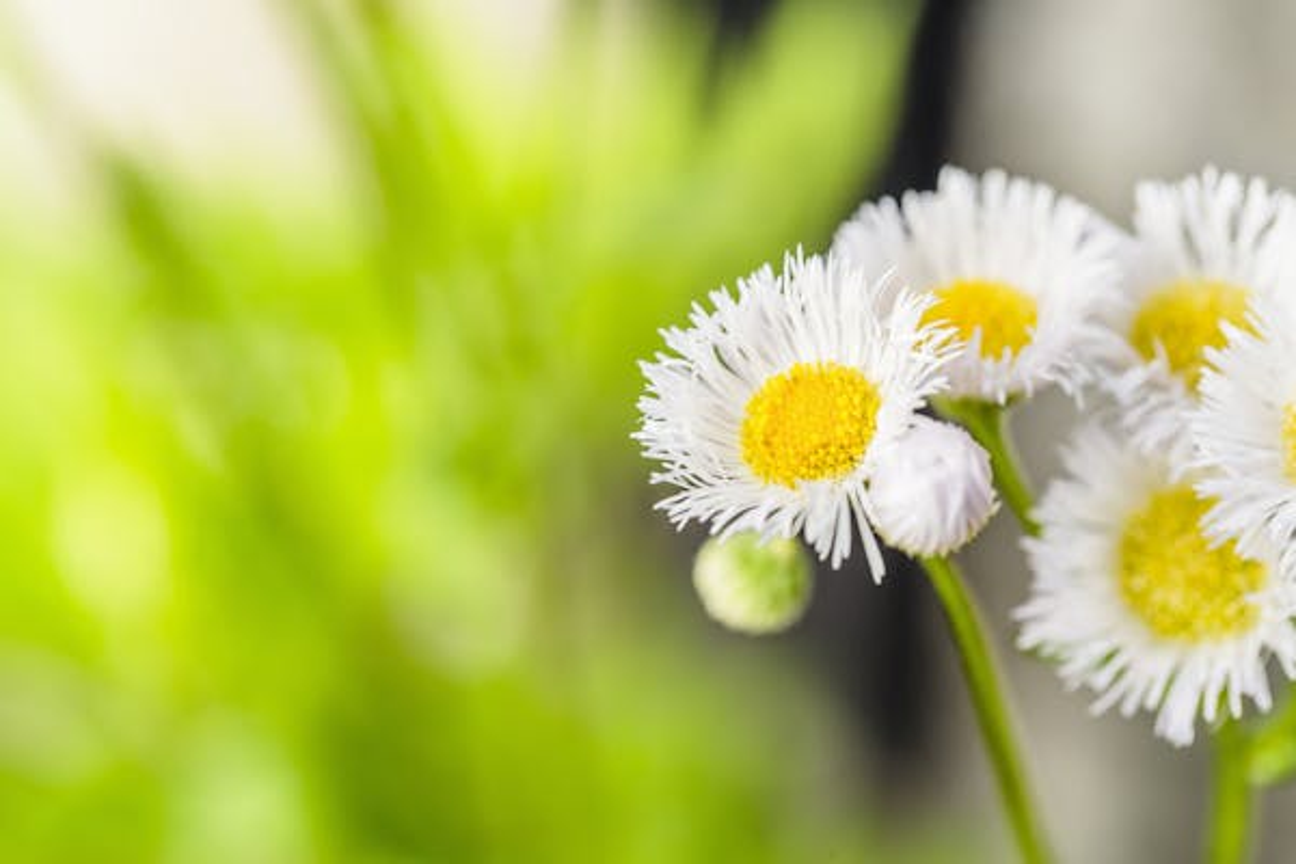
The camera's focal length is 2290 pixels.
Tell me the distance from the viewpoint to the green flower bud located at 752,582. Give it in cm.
15.7 cm
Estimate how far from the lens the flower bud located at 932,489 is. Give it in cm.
12.1 cm
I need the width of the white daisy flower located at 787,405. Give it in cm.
1.8 cm
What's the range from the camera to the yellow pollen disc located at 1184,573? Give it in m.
0.143 m
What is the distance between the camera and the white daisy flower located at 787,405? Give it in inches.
5.1 in
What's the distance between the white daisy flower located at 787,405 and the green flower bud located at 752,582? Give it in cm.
2.9 cm
